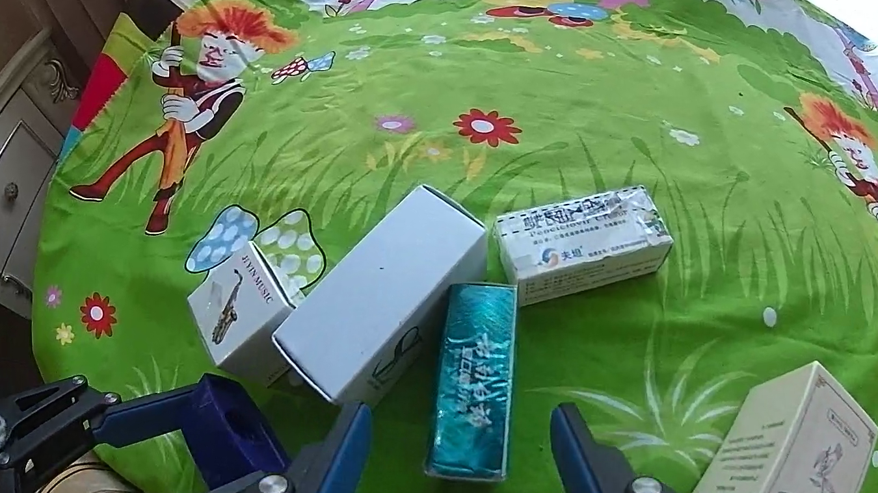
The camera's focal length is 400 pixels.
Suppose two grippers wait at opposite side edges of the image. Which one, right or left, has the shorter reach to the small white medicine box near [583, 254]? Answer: right
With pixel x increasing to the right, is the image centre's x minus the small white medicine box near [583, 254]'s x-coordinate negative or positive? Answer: negative
